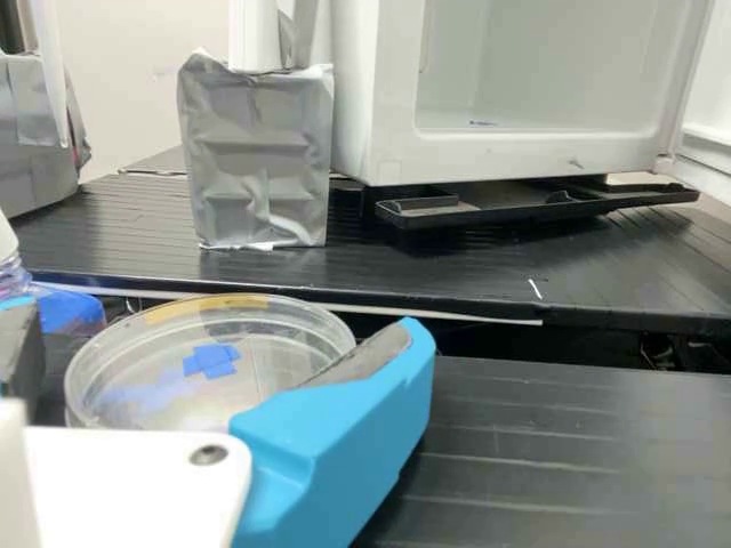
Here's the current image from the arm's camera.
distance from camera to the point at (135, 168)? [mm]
578 mm.

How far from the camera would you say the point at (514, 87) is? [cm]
62.0 cm.

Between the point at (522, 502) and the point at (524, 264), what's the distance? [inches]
8.4 in.

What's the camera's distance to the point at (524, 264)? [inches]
13.2 in.

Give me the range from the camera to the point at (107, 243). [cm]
34.5 cm.

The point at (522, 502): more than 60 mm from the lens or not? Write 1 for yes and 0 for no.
1

